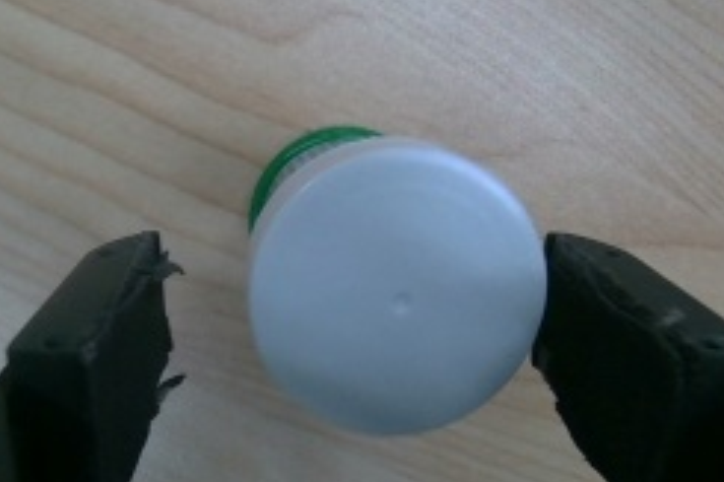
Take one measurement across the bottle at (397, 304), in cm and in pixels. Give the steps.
Actual size ≈ 4.1 cm
Edge pixels: (397, 137), (397, 433)
Size in pixels = 433 - 137 = 296 px
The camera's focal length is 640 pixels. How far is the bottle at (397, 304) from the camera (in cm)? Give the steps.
Depth = focal length * actual size / size in pixels = 640 * 4.1 / 296 = 8.9 cm
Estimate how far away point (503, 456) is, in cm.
15.1
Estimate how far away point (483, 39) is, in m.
0.129
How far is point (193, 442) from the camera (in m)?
0.145
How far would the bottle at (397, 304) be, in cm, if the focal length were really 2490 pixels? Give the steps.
Depth = focal length * actual size / size in pixels = 2490 * 4.1 / 296 = 34.5 cm
